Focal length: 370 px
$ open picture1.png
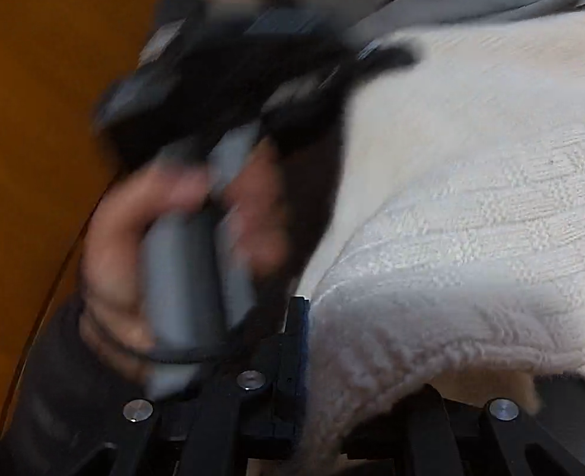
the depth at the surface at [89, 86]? Close to 98.6 centimetres.
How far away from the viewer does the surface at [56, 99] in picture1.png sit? I'd say 90.2 centimetres.
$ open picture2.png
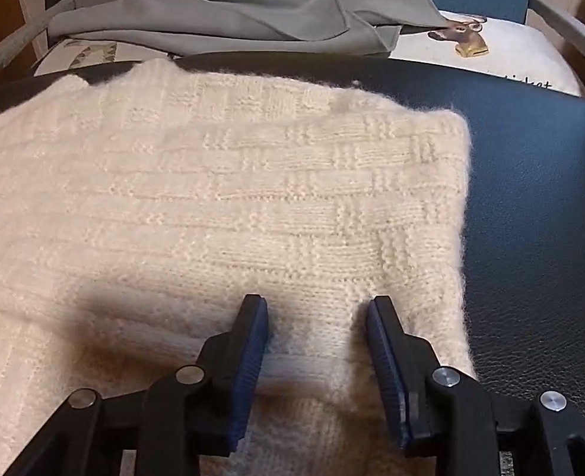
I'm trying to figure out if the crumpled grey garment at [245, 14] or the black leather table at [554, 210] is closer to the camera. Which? The black leather table is closer to the camera.
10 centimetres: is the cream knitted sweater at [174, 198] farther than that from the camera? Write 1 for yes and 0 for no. 1
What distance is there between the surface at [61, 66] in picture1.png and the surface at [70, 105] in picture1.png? Approximately 14.5 centimetres.
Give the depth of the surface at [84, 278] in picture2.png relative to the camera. The camera is 13.0 centimetres from the surface at [84, 278] in picture2.png.
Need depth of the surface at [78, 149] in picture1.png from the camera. 96.3 centimetres.
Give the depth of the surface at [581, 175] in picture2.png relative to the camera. About 18.6 centimetres from the camera.
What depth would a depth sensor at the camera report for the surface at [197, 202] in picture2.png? Estimated at 15.3 centimetres.
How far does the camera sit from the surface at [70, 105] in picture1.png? I'd estimate 93.7 centimetres.
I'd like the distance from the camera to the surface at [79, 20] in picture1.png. It's 93.4 centimetres away.
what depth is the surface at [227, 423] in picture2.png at Around 7.0 centimetres.
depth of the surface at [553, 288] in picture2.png The camera is 14.1 centimetres from the surface at [553, 288] in picture2.png.
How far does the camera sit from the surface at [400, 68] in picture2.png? I'd estimate 26.7 centimetres.
